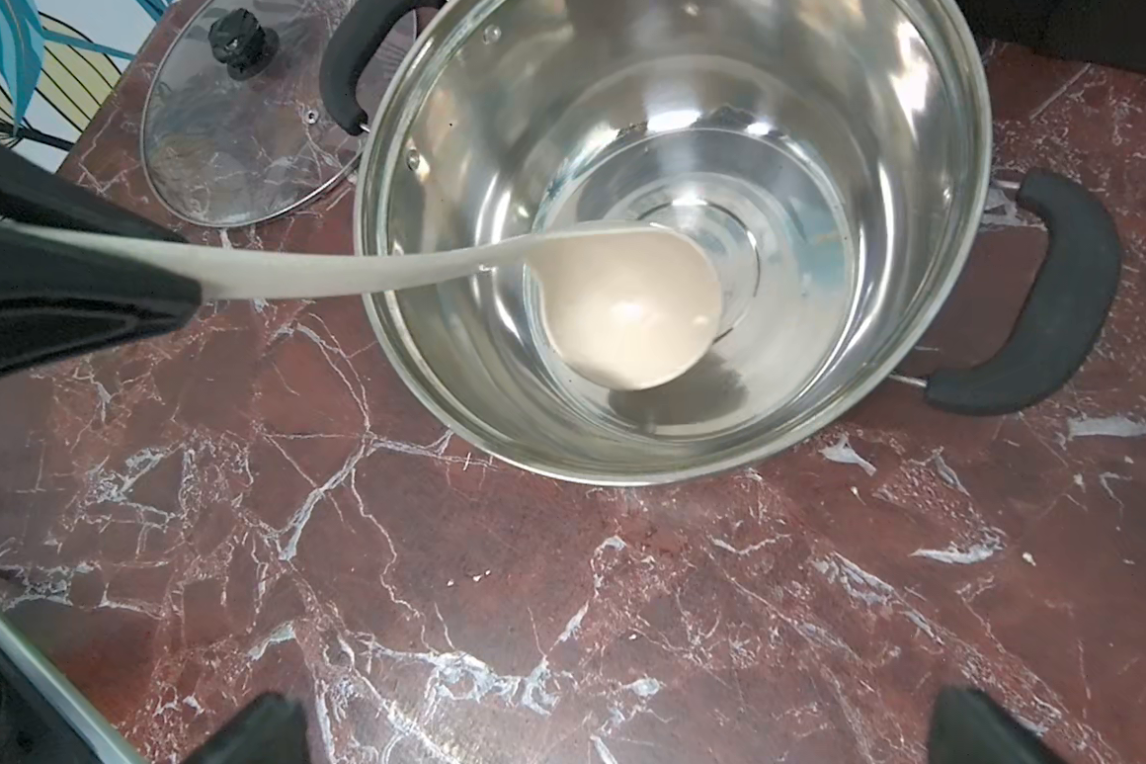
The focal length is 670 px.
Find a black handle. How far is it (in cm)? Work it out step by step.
Pixel: (1070, 297)
Endpoints: (986, 414), (1091, 193)
Apparent size = sqrt((1091 - 986)**2 + (414 - 193)**2) = 245 px
Physical size ~ 7.6 cm
Depth = focal length * physical size / apparent size = 670 * 7.6 / 245 = 20.8 cm
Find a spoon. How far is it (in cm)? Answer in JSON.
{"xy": [628, 281], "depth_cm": 30.3}
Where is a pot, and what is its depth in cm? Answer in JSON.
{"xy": [707, 66], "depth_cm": 35.6}
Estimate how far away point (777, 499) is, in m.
0.328
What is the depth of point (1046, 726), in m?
0.274
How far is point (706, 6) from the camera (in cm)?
33.3
